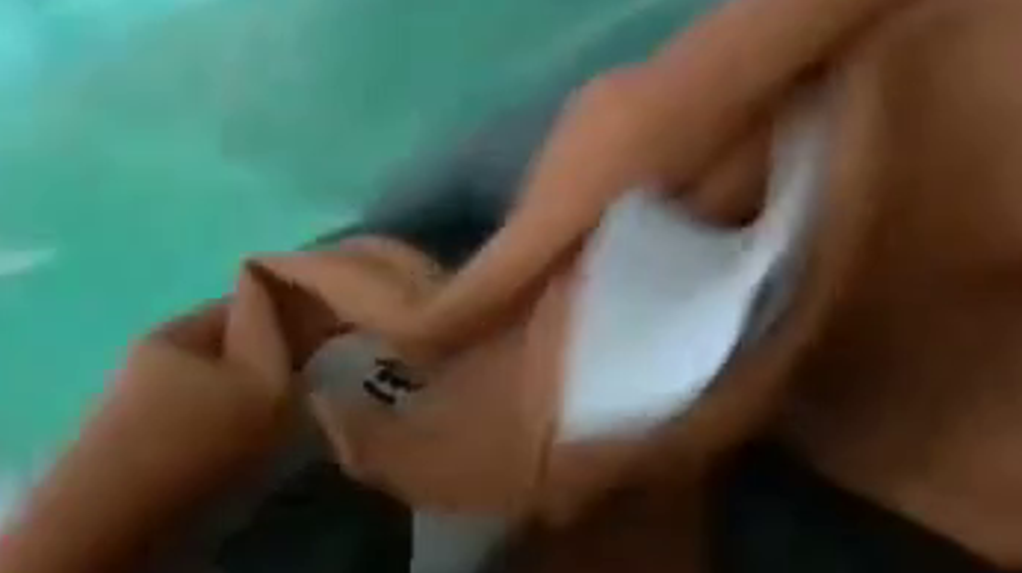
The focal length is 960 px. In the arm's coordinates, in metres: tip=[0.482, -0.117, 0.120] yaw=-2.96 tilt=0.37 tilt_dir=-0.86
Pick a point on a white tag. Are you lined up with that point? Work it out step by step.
White tag: at (651, 311)
Going straight down, the gripper lands at: (555, 486)
Offset right in the picture ≈ 0.011 m
Offset up in the picture ≈ 0.021 m
Picture right, in the arm's axes = (cos(yaw), sin(yaw)) = (cos(-2.96), sin(-2.96)) = (-0.984, -0.181)
Picture up, in the arm's axes = (-sin(yaw), cos(yaw)) = (0.181, -0.984)
Move = offset right * picture right + offset up * picture up = 0.011 * (-0.984, -0.181) + 0.021 * (0.181, -0.984) = (-0.007, -0.023) m
Target = tip + move = (0.482, -0.117) + (-0.007, -0.023) = (0.475, -0.140) m
Distance to move = sqrt((-0.007)^2 + (-0.023)^2) = 0.024 m
Lined up (within 0.02 m)? 0.024 >= 0.02, so no
